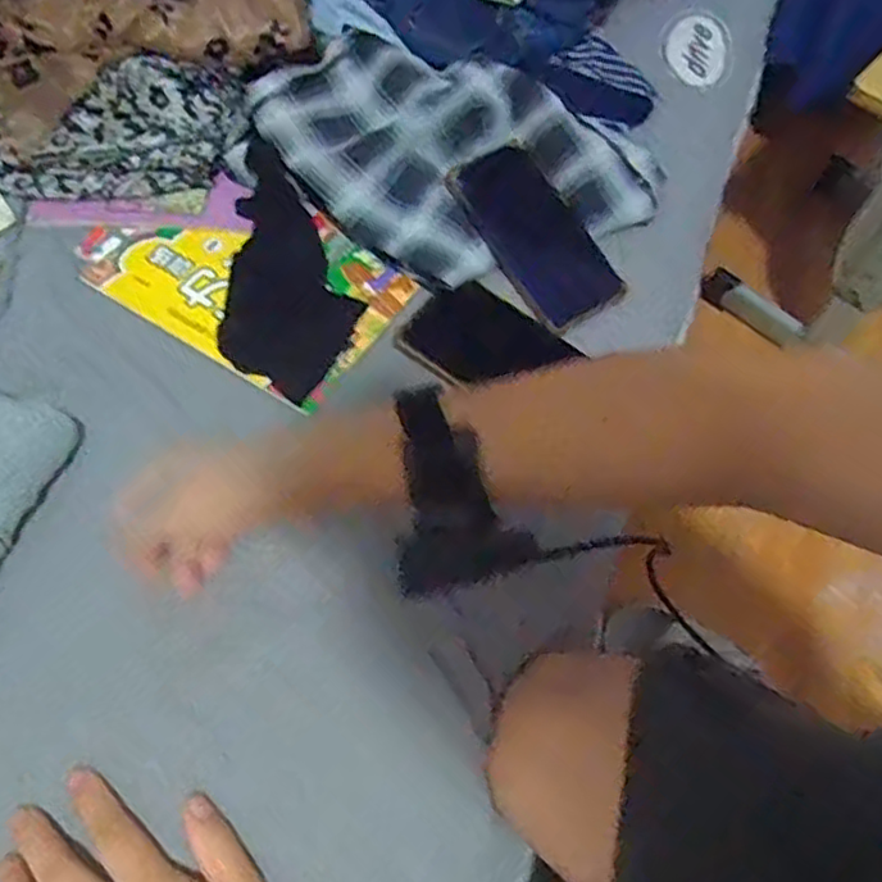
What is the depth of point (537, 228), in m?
0.58
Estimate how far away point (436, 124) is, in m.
0.57
